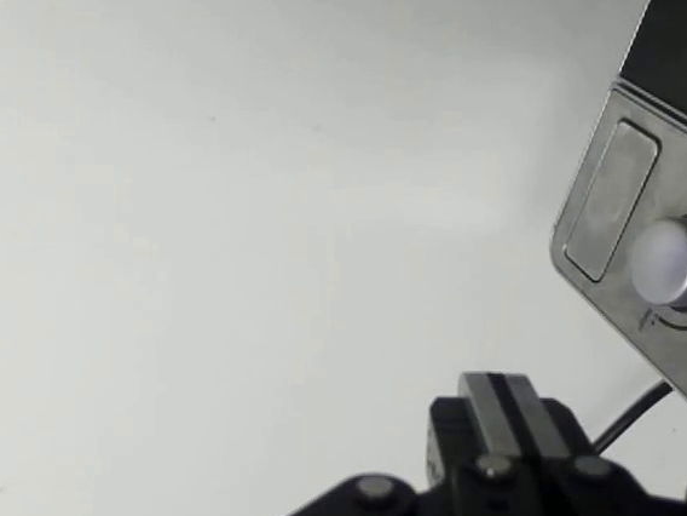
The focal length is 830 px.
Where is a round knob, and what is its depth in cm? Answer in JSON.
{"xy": [676, 261], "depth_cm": 27.4}
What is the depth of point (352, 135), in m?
0.315
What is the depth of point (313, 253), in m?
0.340
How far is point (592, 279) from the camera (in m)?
0.328
